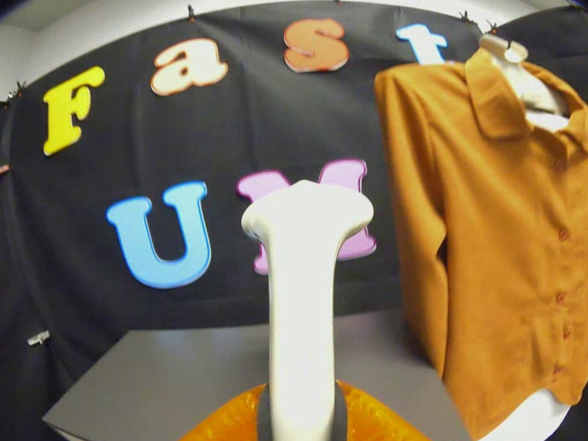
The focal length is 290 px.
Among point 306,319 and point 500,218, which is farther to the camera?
point 500,218

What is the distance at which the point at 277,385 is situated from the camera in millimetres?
102

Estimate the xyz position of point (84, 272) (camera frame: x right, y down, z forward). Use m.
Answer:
(-0.672, 0.157, 0.753)

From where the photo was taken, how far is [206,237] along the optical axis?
0.796 metres

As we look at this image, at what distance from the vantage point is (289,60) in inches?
29.80

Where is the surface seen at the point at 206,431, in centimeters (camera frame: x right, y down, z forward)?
(-3.3, 8.5, 7.6)

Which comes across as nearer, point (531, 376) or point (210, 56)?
point (531, 376)

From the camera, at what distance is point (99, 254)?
0.756m

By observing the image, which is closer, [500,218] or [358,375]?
[500,218]

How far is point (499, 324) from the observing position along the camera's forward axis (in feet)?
0.875

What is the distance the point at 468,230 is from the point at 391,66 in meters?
0.769

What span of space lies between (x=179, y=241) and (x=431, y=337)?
2.306ft

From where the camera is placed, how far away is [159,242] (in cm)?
78.1

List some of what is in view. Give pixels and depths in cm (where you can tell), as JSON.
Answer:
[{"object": "grey table", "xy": [172, 377], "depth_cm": 32.4}, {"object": "white steamer", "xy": [302, 324], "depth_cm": 11.8}, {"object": "orange shirt", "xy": [513, 234], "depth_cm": 27.0}, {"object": "white mannequin", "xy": [526, 427]}]

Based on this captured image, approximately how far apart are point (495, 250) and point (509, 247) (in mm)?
22

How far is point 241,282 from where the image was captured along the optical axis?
820mm

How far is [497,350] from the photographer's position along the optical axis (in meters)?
0.263

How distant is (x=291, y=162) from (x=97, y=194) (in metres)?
0.584
